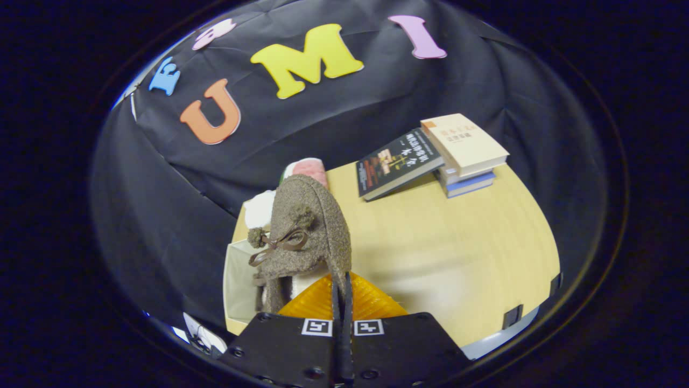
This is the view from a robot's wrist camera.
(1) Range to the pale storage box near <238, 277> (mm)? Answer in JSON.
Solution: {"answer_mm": 349}
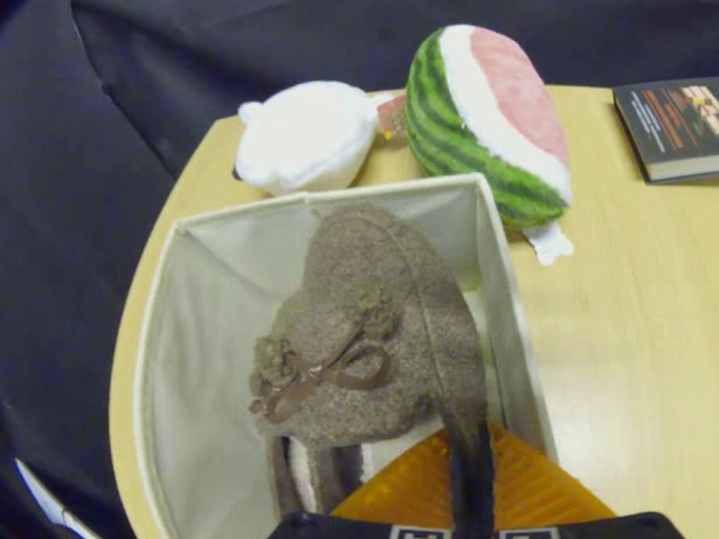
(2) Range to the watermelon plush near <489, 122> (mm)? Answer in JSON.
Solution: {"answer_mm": 261}
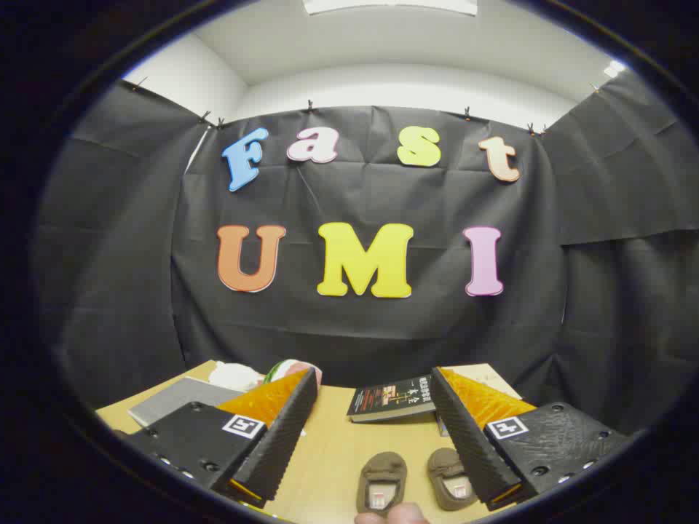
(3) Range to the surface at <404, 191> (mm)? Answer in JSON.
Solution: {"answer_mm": 885}
